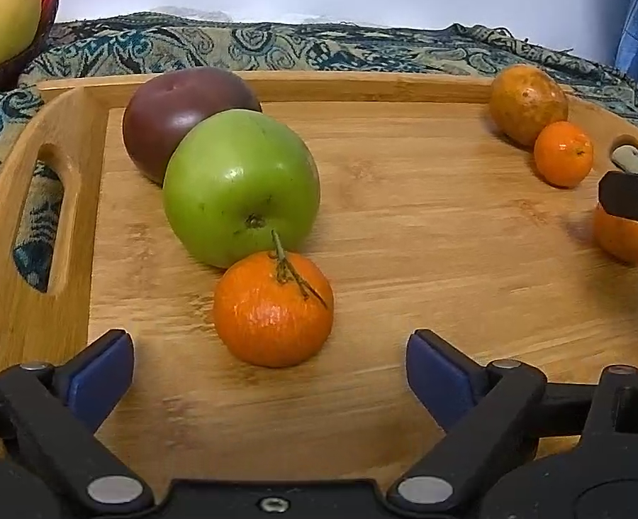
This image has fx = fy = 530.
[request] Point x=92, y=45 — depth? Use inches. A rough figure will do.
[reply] 13 in.
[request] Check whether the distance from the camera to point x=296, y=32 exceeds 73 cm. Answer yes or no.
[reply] no
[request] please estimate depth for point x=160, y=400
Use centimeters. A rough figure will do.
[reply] Roughly 16 cm.
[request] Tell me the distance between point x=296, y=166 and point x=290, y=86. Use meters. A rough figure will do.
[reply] About 0.14 m apart.
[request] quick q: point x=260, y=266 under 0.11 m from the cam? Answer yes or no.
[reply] no
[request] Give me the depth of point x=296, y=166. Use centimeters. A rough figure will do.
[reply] It's 18 cm away.
